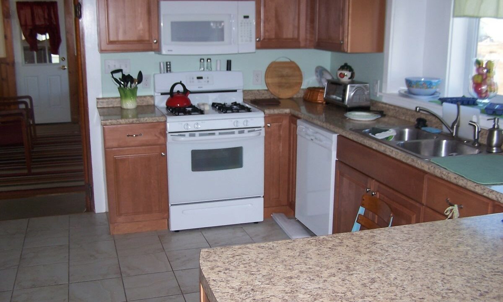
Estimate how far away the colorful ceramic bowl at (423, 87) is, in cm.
344.7
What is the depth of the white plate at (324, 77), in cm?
454.7
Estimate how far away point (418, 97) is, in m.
3.48
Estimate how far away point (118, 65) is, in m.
4.11
